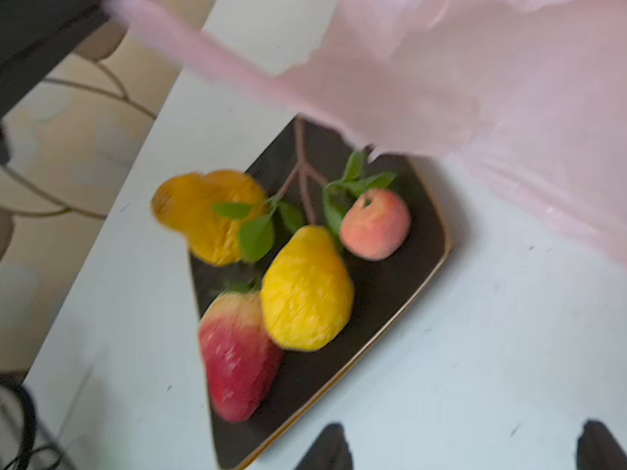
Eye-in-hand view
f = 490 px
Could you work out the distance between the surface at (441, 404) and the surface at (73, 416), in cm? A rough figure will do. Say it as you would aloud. Forty centimetres.
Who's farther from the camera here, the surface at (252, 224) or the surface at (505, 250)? The surface at (252, 224).
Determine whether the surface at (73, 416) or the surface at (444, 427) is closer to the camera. The surface at (444, 427).
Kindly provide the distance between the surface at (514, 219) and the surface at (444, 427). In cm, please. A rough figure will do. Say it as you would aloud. Eleven centimetres.
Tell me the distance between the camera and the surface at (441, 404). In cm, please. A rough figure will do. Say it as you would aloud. Twenty-six centimetres.
